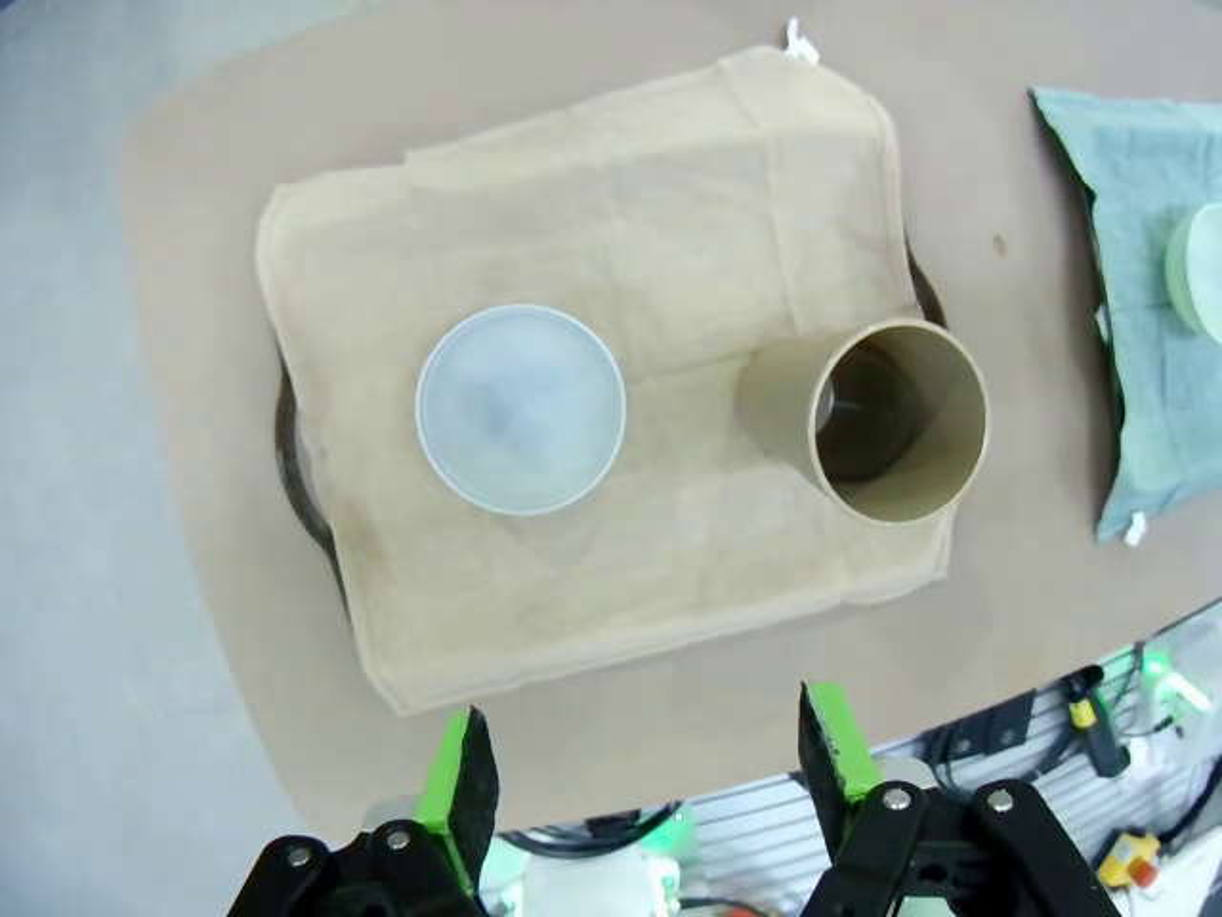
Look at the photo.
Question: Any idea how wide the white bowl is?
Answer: 12.6 cm

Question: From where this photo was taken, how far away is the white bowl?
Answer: 40.7 cm

